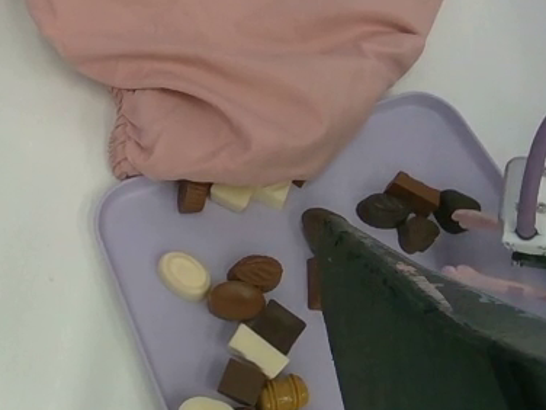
The photo places the lilac tray at x=407, y=140 at a depth of 51.9 cm.
The pink cloth at x=218, y=5 has a depth from the camera of 47.0 cm.
The lilac tray at x=407, y=140 and the pink cloth at x=218, y=5 are 18.2 cm apart.
Taking depth into account, the point at x=357, y=143 and the point at x=106, y=58 are 20.4 cm apart.
Of the point at x=219, y=404 and the point at x=312, y=297, the shallower in depth is the point at x=219, y=404.
In camera coordinates, the point at x=106, y=58 has a depth of 42.1 cm.
Seen from the camera, the point at x=357, y=143 lies at a depth of 50.4 cm.
